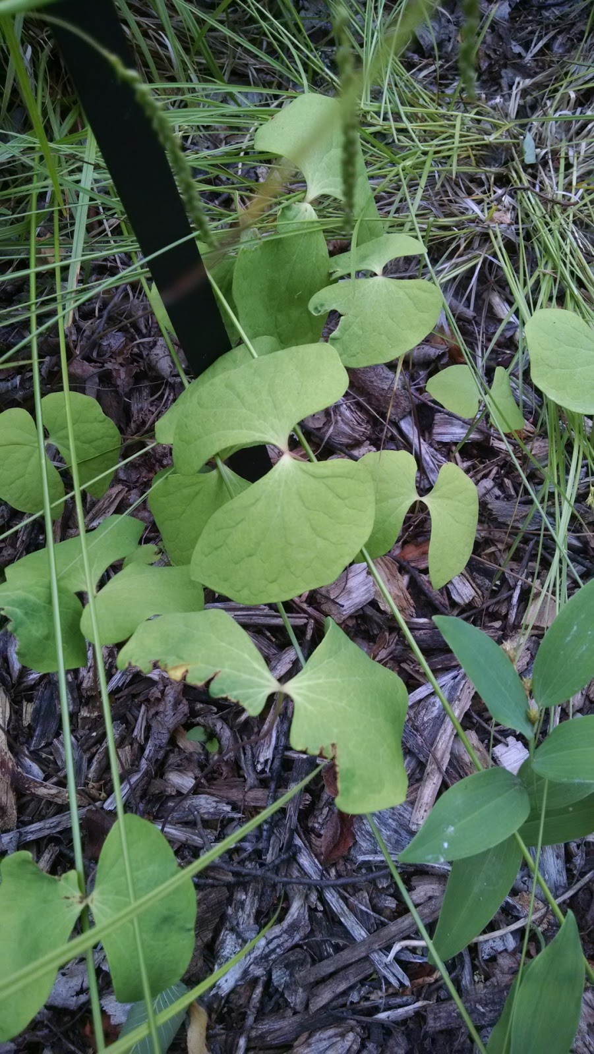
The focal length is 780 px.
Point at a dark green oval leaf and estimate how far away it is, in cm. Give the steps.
Location: (471, 818)
Edge pixels: (402, 862), (522, 784)
Span in pixels = sqrt((522 - 402)^2 + (862 - 784)^2) = 143 px
Physical span: about 5.7 cm
Depth = focal length * physical span / span in pixels = 780 * 5.7 / 143 = 31.1 cm
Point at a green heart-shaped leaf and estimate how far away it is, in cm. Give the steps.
Location: (353, 722)
Edge pixels: (327, 619), (380, 806)
Span in pixels = sqrt((380 - 327)^2 + (806 - 619)^2) = 194 px
Physical span: about 8.0 cm
Depth = focal length * physical span / span in pixels = 780 * 8.0 / 194 = 32.2 cm
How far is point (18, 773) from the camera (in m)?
0.437
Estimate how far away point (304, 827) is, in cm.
41.8
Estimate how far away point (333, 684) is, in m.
0.330
